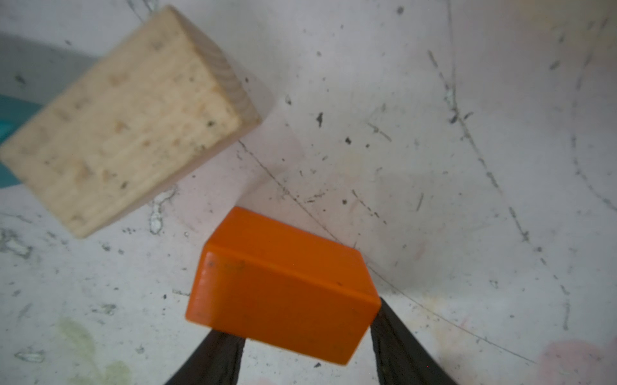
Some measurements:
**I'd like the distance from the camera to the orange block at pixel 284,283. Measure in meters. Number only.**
0.068

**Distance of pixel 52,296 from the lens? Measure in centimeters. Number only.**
10.3

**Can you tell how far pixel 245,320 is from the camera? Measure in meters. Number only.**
0.071

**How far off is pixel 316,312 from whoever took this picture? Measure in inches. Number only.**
2.8

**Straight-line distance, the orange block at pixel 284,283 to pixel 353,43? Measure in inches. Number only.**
3.1

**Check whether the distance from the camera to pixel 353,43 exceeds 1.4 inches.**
Yes

